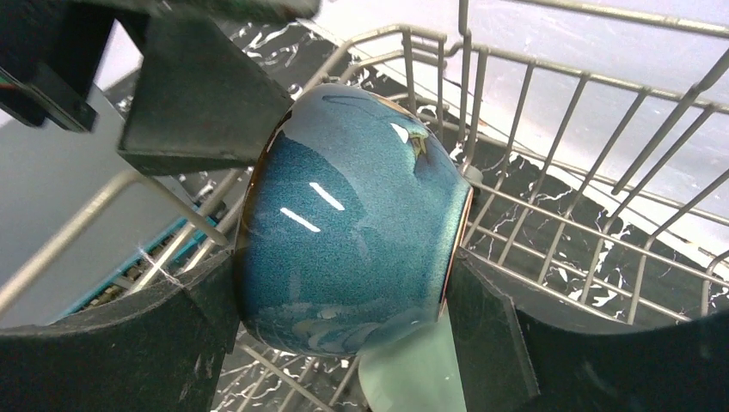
- the dish rack @ <424, 49> vs the teal bowl @ <358, 201> nearer: teal bowl
- the teal bowl @ <358, 201> breadth (inches): 3
- the teal bowl @ <358, 201> to the dish rack @ <424, 49> dist (inches): 7
